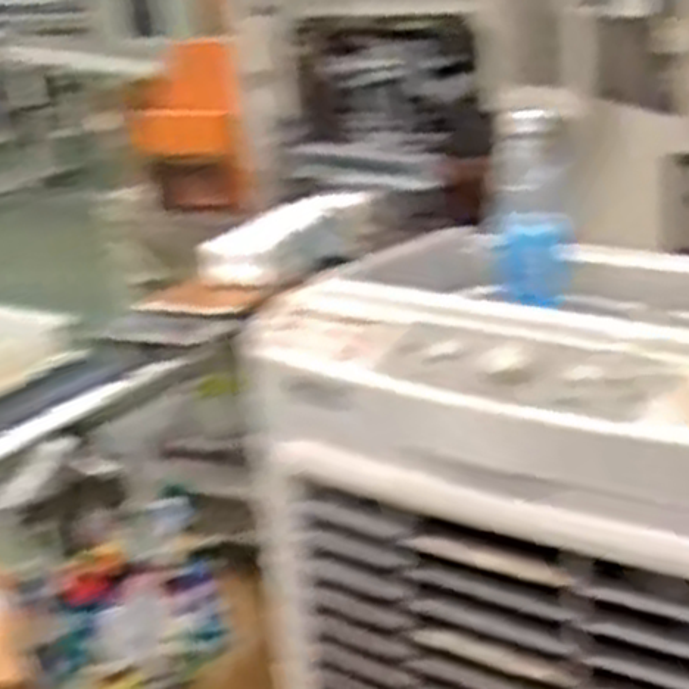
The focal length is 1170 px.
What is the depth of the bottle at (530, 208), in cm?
119.1
